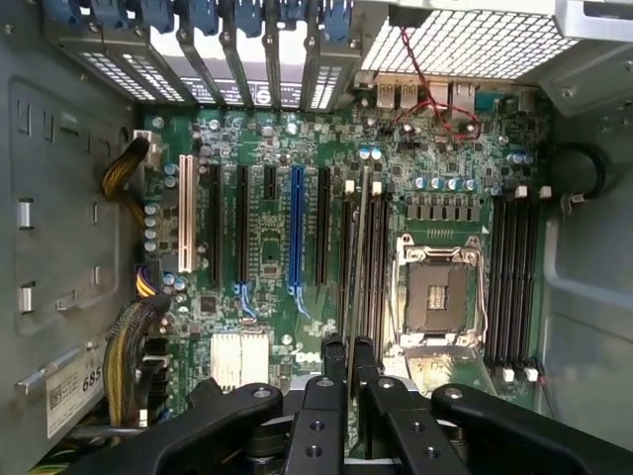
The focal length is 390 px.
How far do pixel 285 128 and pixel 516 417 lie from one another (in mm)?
253

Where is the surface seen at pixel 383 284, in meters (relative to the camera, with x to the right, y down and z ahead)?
(0.053, 0.034, 0.309)

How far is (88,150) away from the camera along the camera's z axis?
225 millimetres

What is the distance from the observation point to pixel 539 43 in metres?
0.209

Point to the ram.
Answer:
(361, 247)

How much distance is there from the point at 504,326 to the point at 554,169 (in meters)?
0.133

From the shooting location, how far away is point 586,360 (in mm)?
273

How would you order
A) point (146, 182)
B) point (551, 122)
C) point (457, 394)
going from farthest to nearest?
point (551, 122) → point (146, 182) → point (457, 394)

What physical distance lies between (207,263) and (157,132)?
0.345 ft

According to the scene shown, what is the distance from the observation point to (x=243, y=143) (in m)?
0.295

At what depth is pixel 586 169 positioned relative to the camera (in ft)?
0.910

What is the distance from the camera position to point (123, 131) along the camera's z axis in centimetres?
27.0

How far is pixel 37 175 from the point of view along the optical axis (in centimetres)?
17.8

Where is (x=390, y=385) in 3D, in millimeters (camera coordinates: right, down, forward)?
(22, 42, 113)

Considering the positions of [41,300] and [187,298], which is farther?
[187,298]

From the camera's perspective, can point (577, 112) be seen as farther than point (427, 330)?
No

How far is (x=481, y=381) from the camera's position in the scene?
32.2cm

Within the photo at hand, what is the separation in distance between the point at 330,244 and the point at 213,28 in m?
0.175
